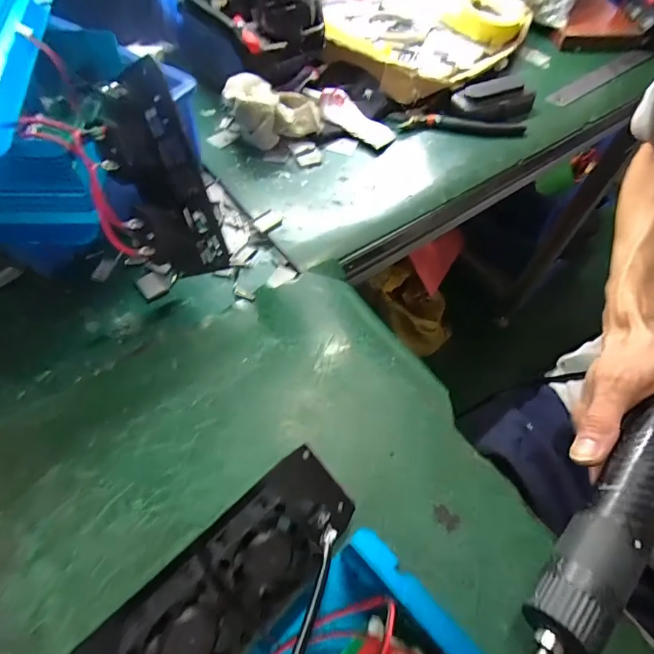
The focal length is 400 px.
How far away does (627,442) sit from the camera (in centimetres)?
24.2

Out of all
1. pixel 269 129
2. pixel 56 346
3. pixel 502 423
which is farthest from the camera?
pixel 502 423

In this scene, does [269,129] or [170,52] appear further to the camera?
[170,52]

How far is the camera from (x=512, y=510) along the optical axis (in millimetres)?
248

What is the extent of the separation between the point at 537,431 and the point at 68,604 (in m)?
0.396

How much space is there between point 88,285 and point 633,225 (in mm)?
447

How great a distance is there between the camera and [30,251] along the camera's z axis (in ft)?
1.031

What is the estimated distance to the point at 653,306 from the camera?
0.297 metres

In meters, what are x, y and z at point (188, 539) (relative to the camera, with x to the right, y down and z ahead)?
(-0.077, 0.118, 0.225)

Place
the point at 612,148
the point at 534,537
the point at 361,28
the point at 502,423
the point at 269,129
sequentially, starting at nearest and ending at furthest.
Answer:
the point at 534,537 → the point at 269,129 → the point at 502,423 → the point at 361,28 → the point at 612,148

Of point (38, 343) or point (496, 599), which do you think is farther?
point (38, 343)

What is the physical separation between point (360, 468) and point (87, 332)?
216 millimetres

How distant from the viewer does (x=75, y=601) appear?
206 millimetres

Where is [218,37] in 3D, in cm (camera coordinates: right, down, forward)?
(-11.2, -29.8, 41.7)

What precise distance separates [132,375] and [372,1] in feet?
1.850

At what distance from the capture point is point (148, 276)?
12.68 inches

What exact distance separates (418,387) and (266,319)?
0.123 meters

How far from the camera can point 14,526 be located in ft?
0.735

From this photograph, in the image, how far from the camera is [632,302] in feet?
0.980

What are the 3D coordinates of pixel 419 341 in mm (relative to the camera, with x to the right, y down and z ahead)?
(258, 42, 1133)

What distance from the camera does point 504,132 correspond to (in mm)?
454

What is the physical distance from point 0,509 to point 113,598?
8.6 cm

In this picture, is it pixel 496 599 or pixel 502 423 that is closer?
pixel 496 599
